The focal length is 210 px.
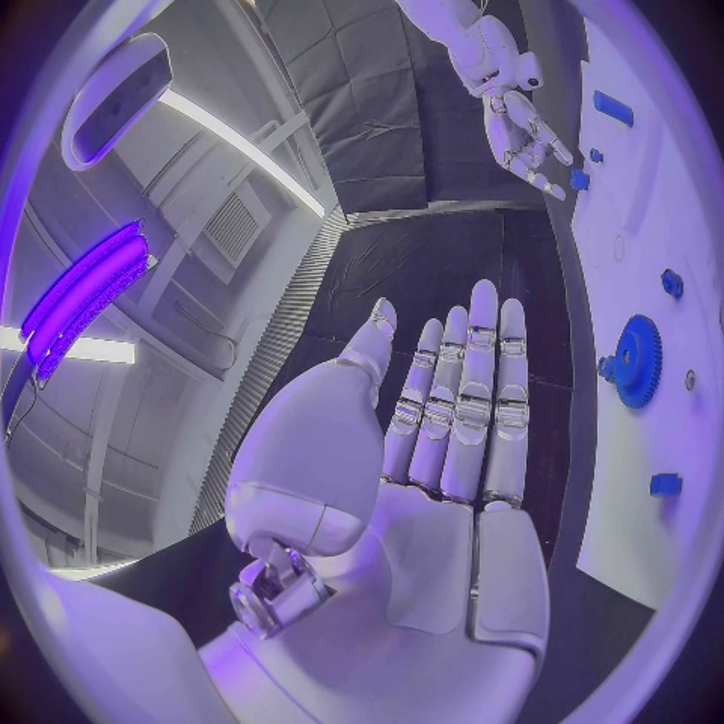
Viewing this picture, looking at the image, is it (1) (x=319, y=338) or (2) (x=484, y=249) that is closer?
(2) (x=484, y=249)

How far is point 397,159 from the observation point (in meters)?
0.949

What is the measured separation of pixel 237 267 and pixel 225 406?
114.3 cm

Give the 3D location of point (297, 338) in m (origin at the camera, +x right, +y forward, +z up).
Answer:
(-0.430, 1.249, 0.127)

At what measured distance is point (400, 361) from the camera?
858 millimetres

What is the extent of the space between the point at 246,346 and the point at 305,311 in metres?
0.674

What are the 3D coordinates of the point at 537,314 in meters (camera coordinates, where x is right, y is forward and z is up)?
(0.704, 0.645, 0.160)

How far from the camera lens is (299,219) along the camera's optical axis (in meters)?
2.060

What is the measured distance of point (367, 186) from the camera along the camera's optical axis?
1141 millimetres

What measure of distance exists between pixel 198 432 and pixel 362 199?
1.961 meters

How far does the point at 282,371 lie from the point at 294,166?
2.091 metres

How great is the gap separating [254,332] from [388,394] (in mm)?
1352

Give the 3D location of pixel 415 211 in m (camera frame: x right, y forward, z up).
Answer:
(0.326, 1.160, 0.789)

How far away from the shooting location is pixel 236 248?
1681 mm

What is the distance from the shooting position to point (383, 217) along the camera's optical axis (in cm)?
127.6

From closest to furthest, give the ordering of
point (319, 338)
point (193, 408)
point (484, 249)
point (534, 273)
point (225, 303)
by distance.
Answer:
point (534, 273)
point (484, 249)
point (319, 338)
point (193, 408)
point (225, 303)

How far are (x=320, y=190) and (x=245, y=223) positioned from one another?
96.9cm

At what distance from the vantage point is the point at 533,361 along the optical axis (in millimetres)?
611

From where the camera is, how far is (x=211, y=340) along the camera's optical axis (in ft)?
5.494

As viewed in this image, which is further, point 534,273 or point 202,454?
point 202,454

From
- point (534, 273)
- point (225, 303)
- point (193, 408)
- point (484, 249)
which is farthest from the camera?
point (225, 303)

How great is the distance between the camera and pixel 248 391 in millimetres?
1331

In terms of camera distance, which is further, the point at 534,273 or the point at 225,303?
the point at 225,303
